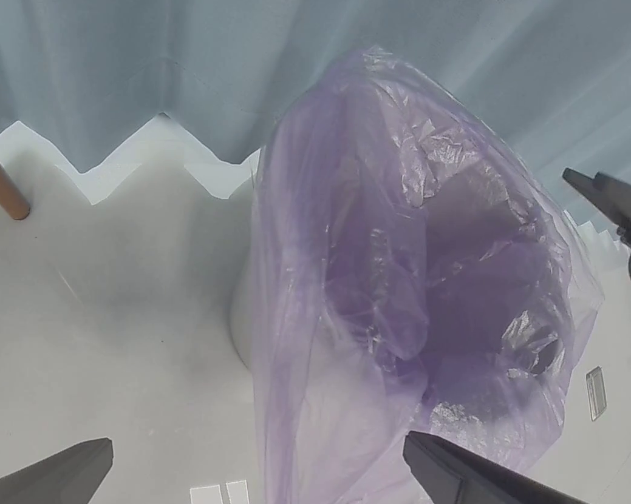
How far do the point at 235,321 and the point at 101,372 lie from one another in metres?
0.15

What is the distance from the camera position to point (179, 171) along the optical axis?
0.39 m

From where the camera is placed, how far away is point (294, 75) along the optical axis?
326 mm

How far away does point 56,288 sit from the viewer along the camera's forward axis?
263mm

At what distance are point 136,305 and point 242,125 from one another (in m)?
0.23

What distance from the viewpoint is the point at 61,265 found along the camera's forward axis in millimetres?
274

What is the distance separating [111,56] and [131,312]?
26.1 centimetres

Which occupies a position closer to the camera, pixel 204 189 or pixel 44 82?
pixel 44 82

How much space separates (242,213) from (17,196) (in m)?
0.28

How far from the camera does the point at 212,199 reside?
389mm

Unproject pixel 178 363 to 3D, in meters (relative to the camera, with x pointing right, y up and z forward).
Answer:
(-0.140, -0.116, 0.291)

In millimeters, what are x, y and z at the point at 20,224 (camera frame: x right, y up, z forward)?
(-340, 42, 267)

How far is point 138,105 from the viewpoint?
0.31 metres

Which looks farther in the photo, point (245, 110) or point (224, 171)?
point (224, 171)

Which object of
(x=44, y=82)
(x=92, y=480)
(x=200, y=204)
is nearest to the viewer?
(x=92, y=480)

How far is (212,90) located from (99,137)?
13.5 centimetres

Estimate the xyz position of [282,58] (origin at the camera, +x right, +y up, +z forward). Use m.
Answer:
(-0.024, 0.178, 0.266)

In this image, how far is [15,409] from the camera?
0.19 metres

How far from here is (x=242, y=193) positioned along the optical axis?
41.2cm

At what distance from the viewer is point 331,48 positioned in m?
0.36

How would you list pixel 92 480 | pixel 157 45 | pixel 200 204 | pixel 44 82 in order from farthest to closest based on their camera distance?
pixel 200 204 → pixel 157 45 → pixel 44 82 → pixel 92 480

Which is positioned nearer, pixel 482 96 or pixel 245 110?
pixel 245 110
